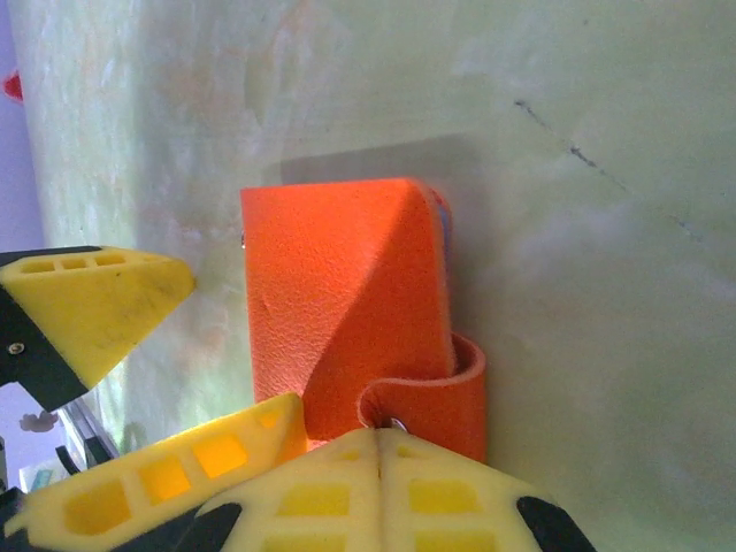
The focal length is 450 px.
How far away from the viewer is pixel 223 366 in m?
0.182

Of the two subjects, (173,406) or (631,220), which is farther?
(173,406)

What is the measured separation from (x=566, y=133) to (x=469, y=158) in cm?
1.9

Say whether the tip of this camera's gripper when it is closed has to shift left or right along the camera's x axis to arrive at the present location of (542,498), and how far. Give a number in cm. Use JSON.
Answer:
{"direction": "right", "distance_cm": 2.3}

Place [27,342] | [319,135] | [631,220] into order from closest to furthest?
[631,220]
[319,135]
[27,342]

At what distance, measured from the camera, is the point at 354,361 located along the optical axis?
3.96 inches

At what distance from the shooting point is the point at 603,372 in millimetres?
73

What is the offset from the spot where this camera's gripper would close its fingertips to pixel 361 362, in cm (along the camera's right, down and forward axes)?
(-0.4, -1.7, 0.6)

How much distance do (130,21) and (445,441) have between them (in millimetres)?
226

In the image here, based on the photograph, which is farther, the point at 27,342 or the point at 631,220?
the point at 27,342

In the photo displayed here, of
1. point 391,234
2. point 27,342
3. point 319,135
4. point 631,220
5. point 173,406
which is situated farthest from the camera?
point 173,406

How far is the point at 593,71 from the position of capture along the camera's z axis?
0.222 feet

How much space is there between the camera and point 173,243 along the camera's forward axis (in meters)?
0.203

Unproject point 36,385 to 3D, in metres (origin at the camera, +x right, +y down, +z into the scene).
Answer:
(-0.127, 0.042, 0.168)

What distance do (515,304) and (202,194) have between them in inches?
5.25

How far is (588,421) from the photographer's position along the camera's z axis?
76mm

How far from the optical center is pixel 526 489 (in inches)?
2.60

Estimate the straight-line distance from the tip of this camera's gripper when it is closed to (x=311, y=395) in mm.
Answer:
28

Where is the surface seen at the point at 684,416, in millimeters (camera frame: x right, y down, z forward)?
(46, 21, 66)

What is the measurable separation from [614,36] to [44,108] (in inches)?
17.73

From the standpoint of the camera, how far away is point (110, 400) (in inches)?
13.89

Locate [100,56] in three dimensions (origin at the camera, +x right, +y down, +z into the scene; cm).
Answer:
(-14.8, -12.0, 24.2)

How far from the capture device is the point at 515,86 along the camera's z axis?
3.03 inches

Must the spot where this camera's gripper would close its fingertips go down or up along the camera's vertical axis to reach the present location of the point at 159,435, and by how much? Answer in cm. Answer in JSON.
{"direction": "down", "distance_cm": 5.9}

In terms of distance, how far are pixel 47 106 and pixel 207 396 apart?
0.318m

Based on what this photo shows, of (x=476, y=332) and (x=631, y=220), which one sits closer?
(x=631, y=220)

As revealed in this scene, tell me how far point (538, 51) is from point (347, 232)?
0.048 meters
